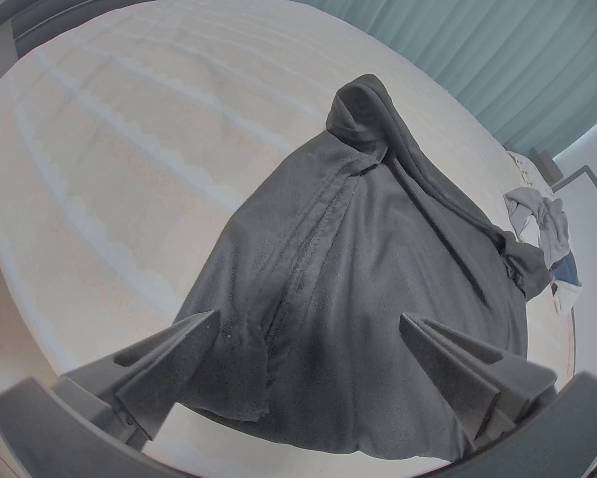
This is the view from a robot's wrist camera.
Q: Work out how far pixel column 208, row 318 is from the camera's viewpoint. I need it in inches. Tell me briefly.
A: Pixel column 208, row 318 has a depth from the camera of 3.4 inches.
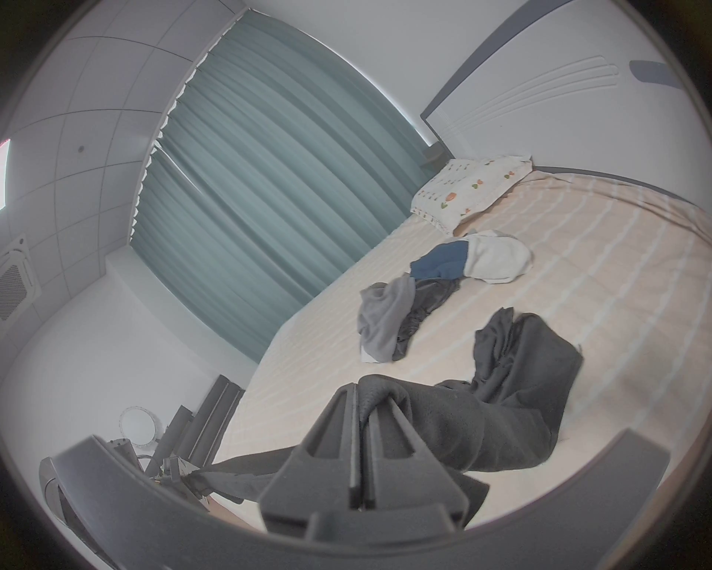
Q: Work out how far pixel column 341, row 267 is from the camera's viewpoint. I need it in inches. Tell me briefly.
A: Pixel column 341, row 267 has a depth from the camera of 70.3 inches.
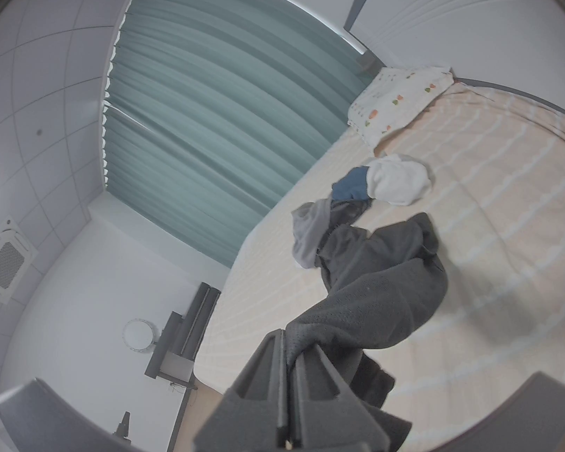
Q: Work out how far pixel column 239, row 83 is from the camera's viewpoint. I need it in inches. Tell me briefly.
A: Pixel column 239, row 83 has a depth from the camera of 50.2 inches.
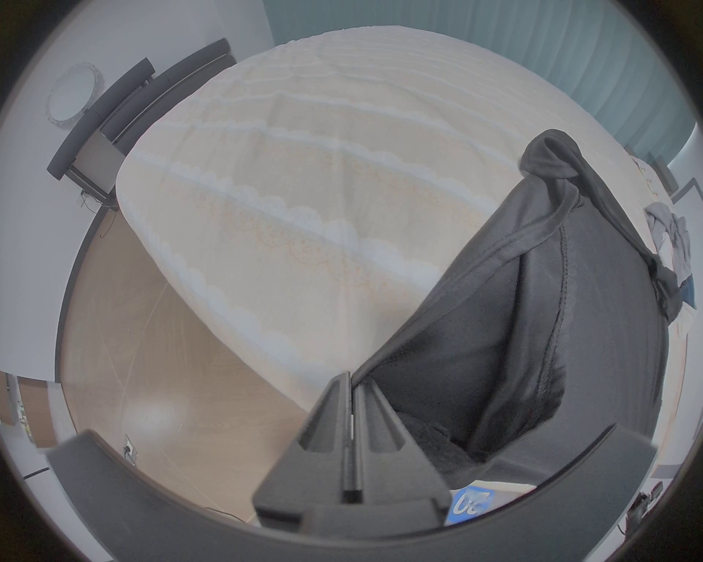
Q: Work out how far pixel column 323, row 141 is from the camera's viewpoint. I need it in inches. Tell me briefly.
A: Pixel column 323, row 141 has a depth from the camera of 5.4 inches.
